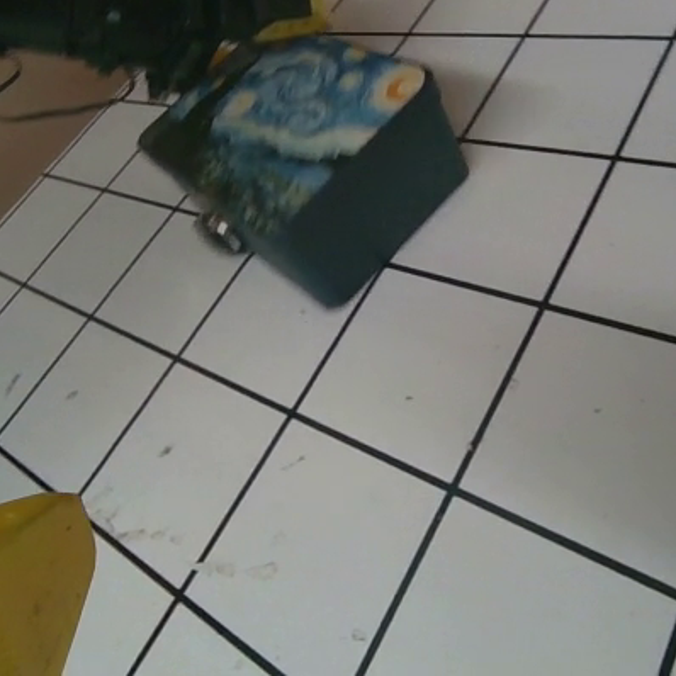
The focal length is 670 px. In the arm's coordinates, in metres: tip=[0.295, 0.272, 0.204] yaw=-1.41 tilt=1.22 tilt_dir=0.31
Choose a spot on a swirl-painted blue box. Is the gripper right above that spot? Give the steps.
Swirl-painted blue box: pixel (321, 148)
Spot straight below the gripper: below the image
Offset right in the image: about -0.076 m
Offset up in the image: about 0.243 m
Image right, in the arm's axes = (cos(yaw), sin(yaw)) = (cos(-1.41), sin(-1.41)) = (0.160, -0.987)
Image up, in the arm's axes = (-sin(yaw), cos(yaw)) = (0.987, 0.160)
Move = offset right * image right + offset up * image up = -0.076 * (0.160, -0.987) + 0.243 * (0.987, 0.160) = (0.228, 0.114) m
Goal = tip + move = (0.295, 0.272) + (0.228, 0.114) = (0.523, 0.386) m
Length of the move = sqrt(0.228^2 + 0.114^2) = 0.255 m
Lined up (within 0.02 m)? 0.255 >= 0.02, so no
